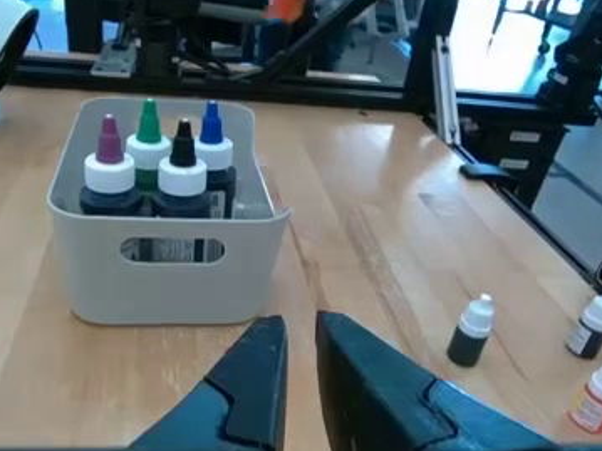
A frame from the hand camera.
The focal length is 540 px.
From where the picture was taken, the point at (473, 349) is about 13.4 in away.
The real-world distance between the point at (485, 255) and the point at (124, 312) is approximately 11.8 in.
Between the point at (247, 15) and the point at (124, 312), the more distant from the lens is the point at (247, 15).
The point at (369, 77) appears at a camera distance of 32.4 in.
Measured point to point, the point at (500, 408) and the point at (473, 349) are 1.4 in apart.
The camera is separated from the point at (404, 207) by 20.6 in.
